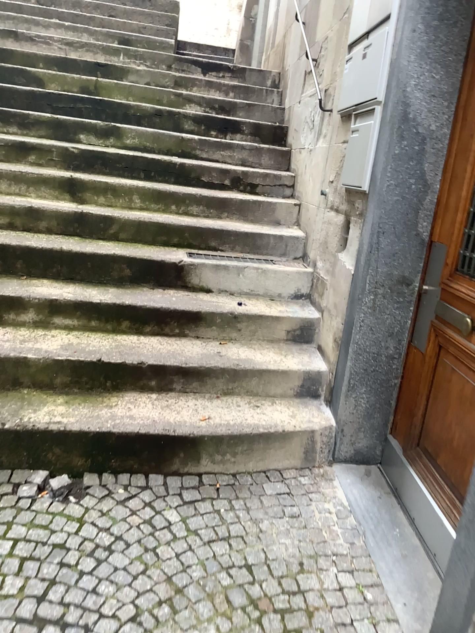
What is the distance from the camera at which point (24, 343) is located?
2.24m

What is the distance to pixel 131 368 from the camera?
7.56ft

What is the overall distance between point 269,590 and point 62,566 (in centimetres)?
62

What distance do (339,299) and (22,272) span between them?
160 centimetres

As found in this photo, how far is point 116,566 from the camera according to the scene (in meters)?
1.60

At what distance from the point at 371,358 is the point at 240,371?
0.60m

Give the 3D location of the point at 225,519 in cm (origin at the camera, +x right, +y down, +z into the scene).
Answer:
(-4, 74, 186)

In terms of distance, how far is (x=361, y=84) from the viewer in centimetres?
216

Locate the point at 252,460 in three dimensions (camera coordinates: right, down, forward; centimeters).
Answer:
(6, 61, 215)

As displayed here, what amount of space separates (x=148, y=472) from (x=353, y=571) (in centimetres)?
83

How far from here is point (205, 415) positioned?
216cm

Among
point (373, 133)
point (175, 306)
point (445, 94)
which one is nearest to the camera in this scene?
point (445, 94)

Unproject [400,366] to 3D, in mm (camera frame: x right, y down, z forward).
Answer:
(688, 237, 2207)

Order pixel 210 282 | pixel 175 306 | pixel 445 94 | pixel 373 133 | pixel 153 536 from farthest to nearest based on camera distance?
pixel 210 282
pixel 175 306
pixel 373 133
pixel 445 94
pixel 153 536

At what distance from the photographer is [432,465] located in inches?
73.3

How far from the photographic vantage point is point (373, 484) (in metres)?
2.14

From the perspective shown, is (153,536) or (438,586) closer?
(438,586)

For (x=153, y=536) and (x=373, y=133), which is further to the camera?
(x=373, y=133)

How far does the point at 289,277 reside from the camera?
289 centimetres

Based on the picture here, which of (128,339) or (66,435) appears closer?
(66,435)

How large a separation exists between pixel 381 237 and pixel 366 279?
0.58 ft

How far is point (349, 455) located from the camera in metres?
2.29

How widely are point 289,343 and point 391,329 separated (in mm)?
592
